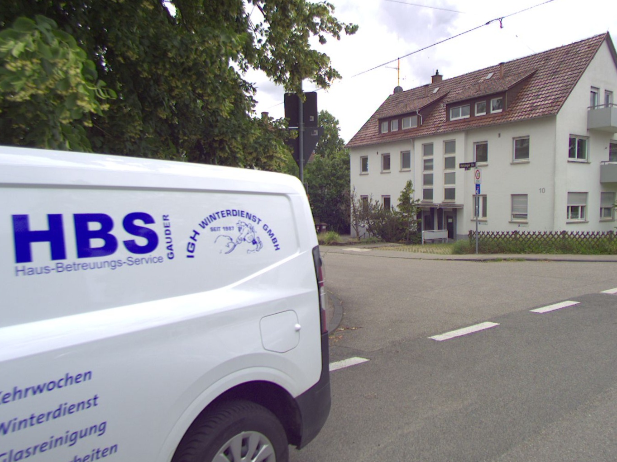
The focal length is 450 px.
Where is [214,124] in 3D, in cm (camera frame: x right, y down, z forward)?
(-105, -115, 504)

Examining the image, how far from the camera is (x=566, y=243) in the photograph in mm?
17325

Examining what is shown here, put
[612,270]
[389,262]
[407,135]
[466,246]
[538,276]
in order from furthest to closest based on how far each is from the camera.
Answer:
[407,135]
[466,246]
[389,262]
[612,270]
[538,276]

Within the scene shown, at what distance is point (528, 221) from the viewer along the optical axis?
77.8ft

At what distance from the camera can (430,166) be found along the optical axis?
95.7ft

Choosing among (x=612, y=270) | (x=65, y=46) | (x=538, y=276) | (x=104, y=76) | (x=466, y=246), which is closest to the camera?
(x=65, y=46)

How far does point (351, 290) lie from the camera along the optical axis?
10655mm

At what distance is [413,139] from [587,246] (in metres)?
14.8

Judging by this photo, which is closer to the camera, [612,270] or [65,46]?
[65,46]

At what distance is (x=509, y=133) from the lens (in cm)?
2430

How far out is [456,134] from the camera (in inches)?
1063

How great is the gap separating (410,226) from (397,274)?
48.5 feet

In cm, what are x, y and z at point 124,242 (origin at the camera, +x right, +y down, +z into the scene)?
(-75, 5, 186)

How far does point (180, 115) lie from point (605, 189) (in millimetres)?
26573

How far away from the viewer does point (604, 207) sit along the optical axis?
25428mm

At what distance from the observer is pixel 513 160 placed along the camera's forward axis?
24.2m

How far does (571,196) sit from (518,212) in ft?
8.54

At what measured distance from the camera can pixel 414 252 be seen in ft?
65.6

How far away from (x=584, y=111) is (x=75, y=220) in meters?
27.0

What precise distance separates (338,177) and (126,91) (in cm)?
3748

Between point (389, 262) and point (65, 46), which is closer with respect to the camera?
point (65, 46)

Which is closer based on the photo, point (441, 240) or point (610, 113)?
point (610, 113)

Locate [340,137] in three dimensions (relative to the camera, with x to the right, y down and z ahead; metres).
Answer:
(5.04, -14.29, 70.93)
